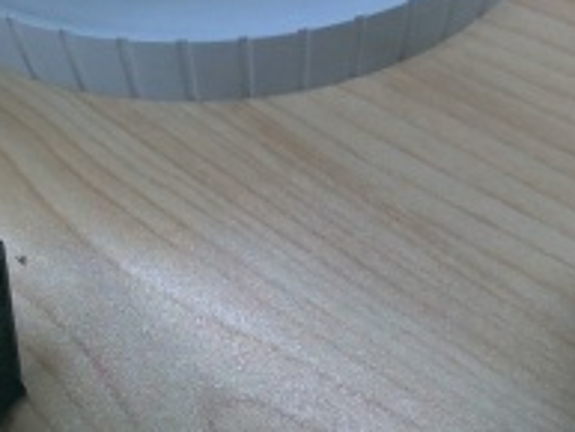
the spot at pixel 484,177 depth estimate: 4.4 in.
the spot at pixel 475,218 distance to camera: 4.3 in.
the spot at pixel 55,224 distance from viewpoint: 4.2 in.
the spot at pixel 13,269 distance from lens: 4.1 in.
